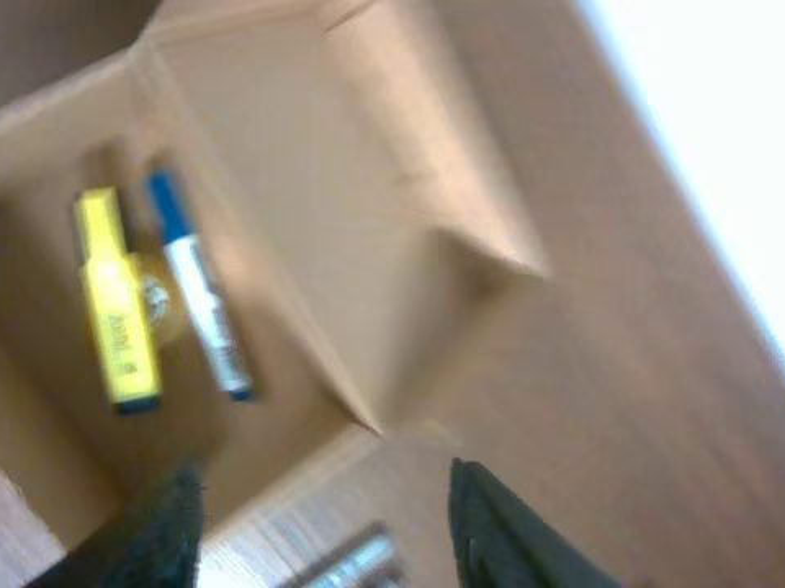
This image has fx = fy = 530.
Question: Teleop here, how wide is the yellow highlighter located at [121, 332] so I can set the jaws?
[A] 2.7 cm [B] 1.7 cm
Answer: A

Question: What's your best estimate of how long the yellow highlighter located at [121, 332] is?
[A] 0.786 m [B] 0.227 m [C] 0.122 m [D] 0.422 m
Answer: C

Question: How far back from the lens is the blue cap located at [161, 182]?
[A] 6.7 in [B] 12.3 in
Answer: B

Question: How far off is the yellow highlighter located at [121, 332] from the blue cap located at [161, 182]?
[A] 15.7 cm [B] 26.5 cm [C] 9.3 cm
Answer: C

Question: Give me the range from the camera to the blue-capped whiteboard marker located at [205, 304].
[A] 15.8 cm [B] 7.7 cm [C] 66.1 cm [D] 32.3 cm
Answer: D

